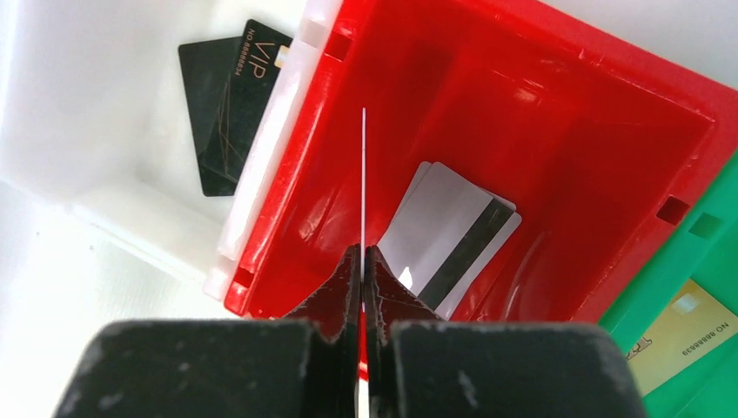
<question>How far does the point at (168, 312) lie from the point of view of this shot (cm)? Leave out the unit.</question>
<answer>25.4</answer>
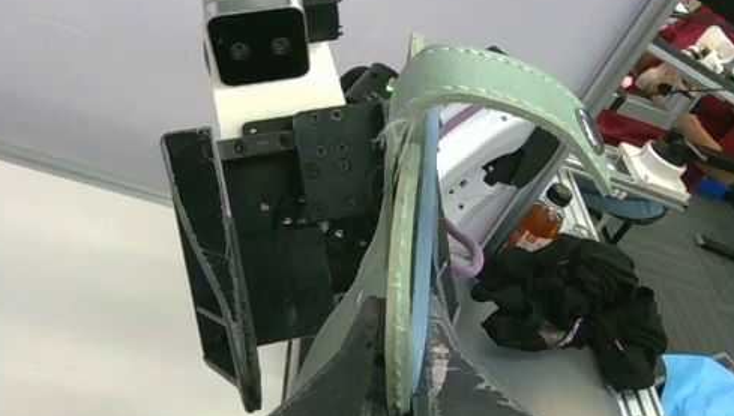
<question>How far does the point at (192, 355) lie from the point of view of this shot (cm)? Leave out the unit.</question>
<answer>74.1</answer>
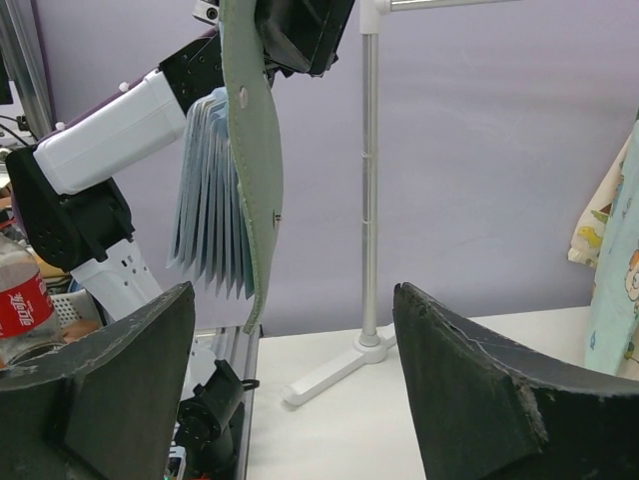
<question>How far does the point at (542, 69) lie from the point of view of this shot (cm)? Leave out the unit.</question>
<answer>70.0</answer>
